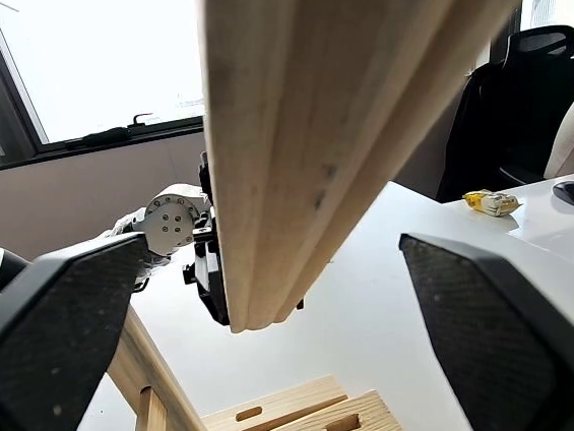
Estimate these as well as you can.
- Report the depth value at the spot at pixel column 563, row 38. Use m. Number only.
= 1.197
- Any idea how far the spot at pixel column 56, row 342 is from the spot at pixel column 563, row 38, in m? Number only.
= 1.737
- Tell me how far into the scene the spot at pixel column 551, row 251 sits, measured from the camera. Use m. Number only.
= 0.533
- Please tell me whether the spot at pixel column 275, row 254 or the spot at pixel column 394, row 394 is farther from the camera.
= spot at pixel column 394, row 394
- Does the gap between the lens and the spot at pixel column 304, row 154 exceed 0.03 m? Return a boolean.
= True
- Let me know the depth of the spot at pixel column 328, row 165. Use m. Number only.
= 0.073
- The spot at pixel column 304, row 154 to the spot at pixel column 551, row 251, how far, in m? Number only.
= 0.650
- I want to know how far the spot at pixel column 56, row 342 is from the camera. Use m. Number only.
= 0.061
